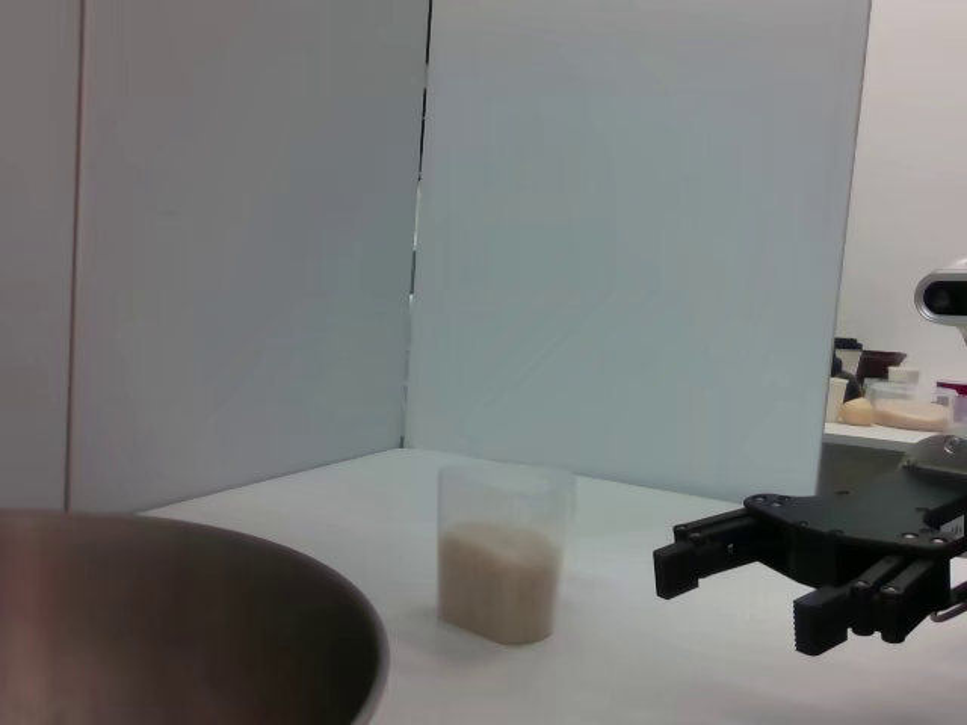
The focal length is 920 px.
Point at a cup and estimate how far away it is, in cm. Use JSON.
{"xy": [505, 514], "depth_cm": 44.3}
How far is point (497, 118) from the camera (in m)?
0.856
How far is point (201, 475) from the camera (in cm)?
67.6
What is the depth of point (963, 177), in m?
1.966
